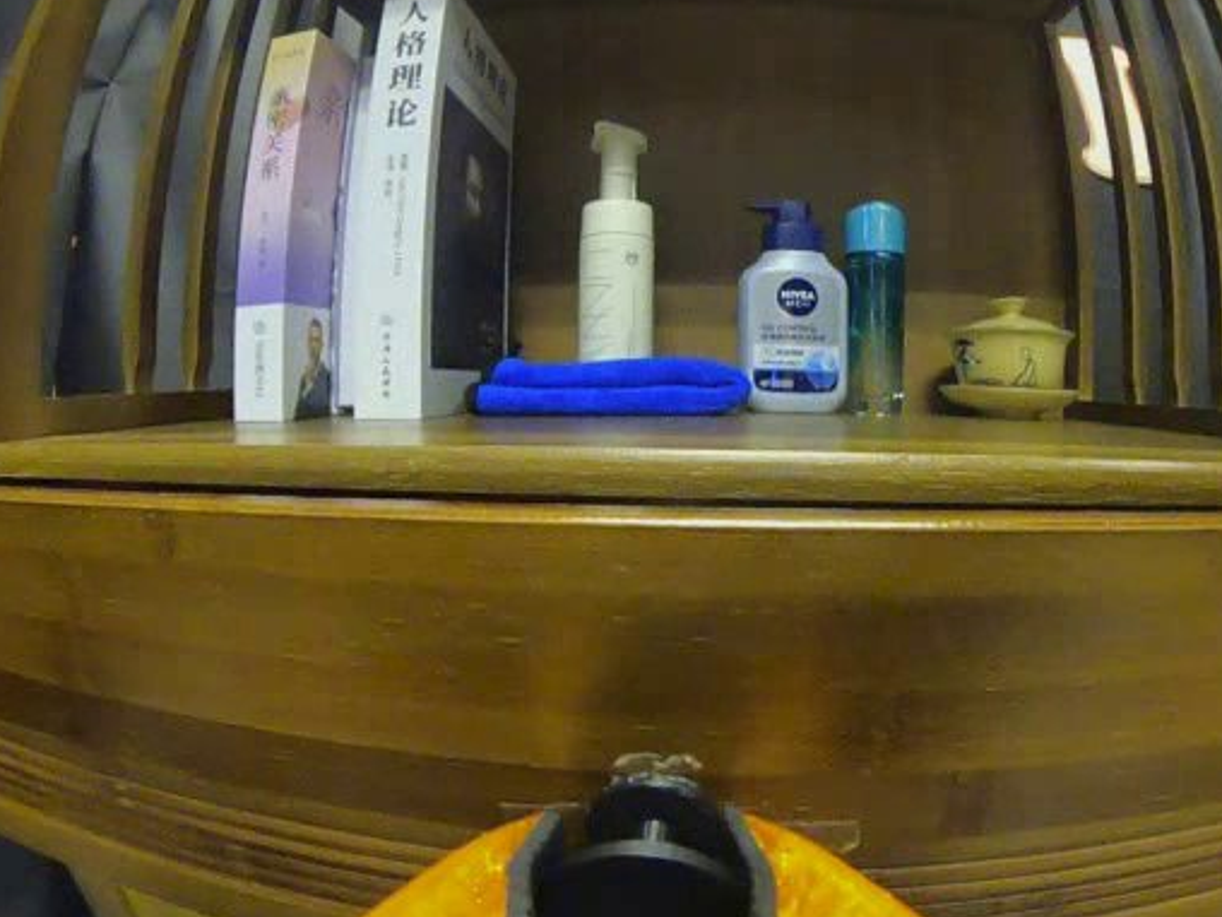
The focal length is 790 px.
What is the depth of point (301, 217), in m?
0.341
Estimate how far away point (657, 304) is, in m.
0.538
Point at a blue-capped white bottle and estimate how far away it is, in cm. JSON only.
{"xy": [795, 285], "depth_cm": 42.3}
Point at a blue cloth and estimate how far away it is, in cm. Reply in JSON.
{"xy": [667, 381], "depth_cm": 38.9}
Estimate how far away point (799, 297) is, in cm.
42.4
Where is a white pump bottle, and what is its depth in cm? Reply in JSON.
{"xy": [612, 237], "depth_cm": 42.8}
